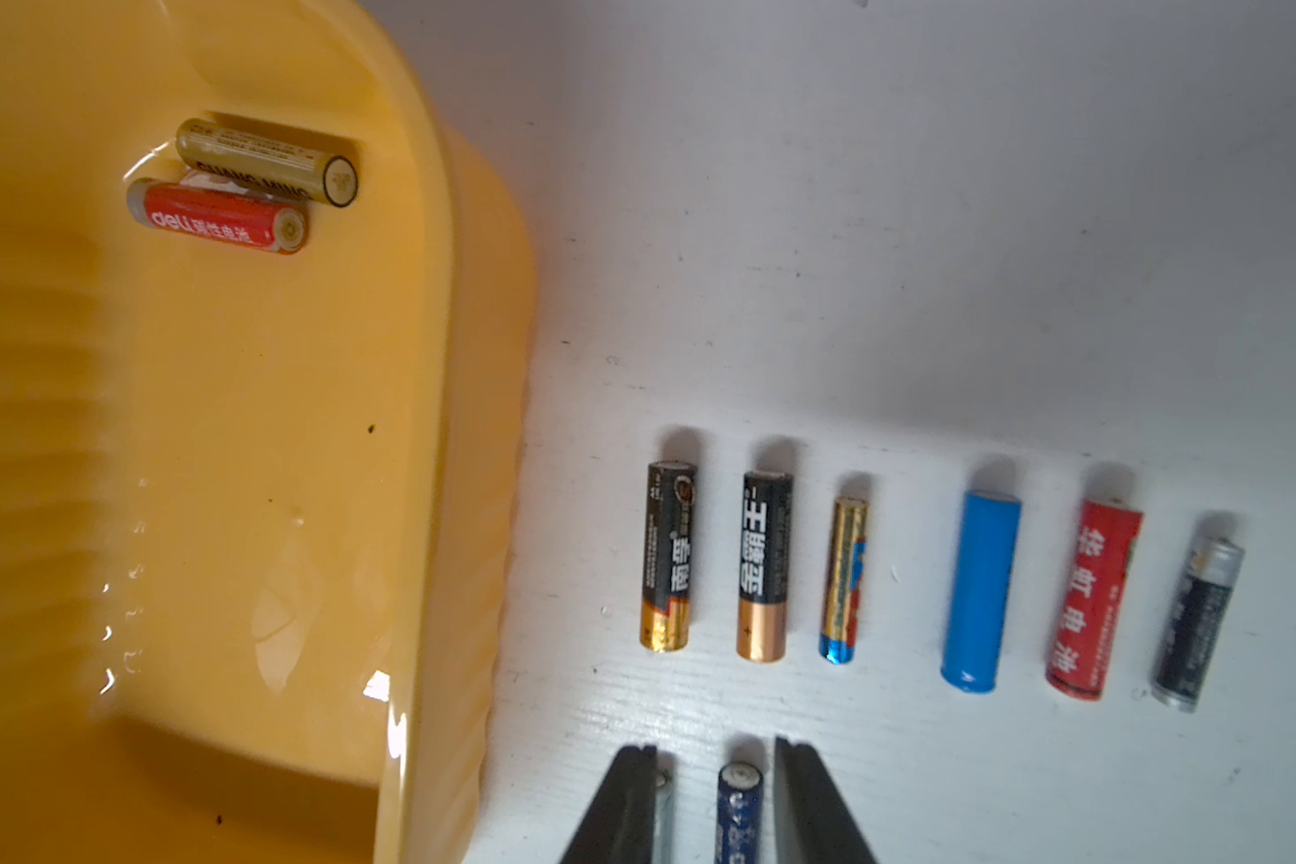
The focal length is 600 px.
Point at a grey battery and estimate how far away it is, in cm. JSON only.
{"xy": [1215, 557], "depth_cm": 14.8}
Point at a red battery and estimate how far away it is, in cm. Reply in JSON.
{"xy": [1109, 527], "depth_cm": 14.7}
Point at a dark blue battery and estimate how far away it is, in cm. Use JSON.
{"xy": [991, 509], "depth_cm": 15.0}
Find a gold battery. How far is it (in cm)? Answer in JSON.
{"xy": [290, 170], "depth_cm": 16.3}
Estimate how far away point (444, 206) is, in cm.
10.6
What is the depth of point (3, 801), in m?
0.172
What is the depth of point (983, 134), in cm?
15.3
